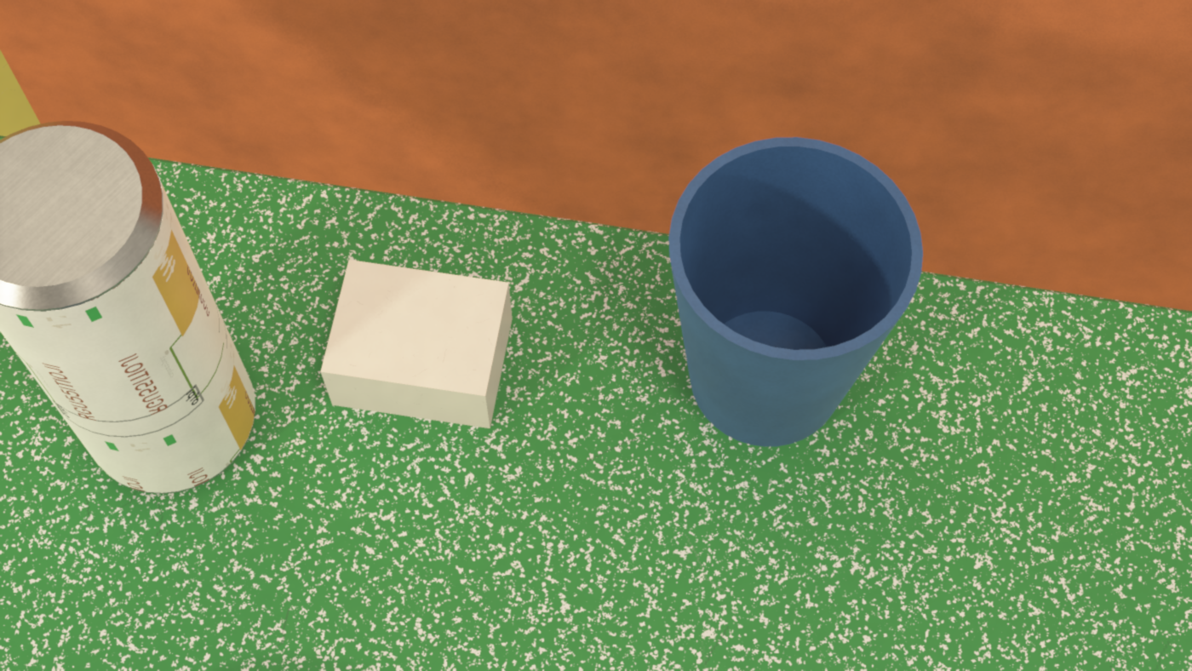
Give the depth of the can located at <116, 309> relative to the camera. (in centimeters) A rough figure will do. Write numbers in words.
Forty-one centimetres.
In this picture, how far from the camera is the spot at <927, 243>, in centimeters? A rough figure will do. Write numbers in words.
Ninety-four centimetres.
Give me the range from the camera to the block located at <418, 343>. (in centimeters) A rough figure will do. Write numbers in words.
Fifty-one centimetres.
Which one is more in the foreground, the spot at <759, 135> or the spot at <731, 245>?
The spot at <731, 245>.
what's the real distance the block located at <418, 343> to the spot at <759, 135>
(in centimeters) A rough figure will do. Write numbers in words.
Forty centimetres.
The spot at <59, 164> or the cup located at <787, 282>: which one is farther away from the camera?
The cup located at <787, 282>.
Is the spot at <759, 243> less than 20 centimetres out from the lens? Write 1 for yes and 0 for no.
0
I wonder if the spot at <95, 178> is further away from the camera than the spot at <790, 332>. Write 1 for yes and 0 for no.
0
